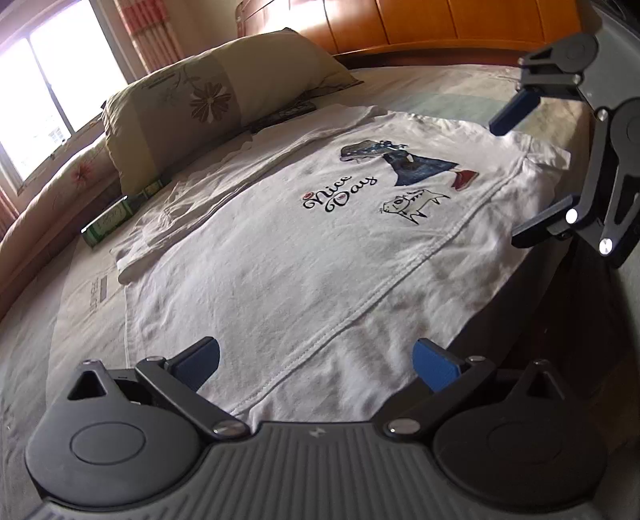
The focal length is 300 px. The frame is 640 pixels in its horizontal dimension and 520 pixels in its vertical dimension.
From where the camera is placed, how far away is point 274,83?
24.80 inches

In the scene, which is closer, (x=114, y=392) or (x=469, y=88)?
(x=114, y=392)

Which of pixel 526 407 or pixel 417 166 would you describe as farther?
pixel 417 166

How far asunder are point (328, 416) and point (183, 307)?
0.568ft

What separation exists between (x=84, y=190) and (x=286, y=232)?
804mm

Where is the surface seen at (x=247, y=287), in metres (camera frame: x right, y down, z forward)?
(-0.057, 0.014, 0.242)

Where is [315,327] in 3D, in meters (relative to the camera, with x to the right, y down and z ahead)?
(-0.001, 0.037, 0.194)

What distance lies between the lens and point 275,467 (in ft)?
0.159

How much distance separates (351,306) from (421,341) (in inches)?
2.68

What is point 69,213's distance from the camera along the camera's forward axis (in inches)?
26.50

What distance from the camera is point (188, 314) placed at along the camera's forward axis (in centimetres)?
24.6

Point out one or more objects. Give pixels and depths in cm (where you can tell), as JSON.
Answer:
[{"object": "dark remote", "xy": [284, 116]}, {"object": "floral pillow", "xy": [208, 100], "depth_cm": 59.0}, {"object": "green bottle", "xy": [116, 216], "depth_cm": 53.8}, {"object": "white T-shirt", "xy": [279, 260], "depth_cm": 25.5}, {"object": "wooden headboard", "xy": [440, 20]}]

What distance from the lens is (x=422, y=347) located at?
0.424 ft

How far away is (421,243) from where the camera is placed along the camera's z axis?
21.3 cm

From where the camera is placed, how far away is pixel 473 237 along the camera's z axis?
199mm

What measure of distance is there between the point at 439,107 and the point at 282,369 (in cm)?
43.7

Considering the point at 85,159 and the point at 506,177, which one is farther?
the point at 85,159

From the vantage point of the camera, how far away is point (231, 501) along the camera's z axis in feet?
0.126
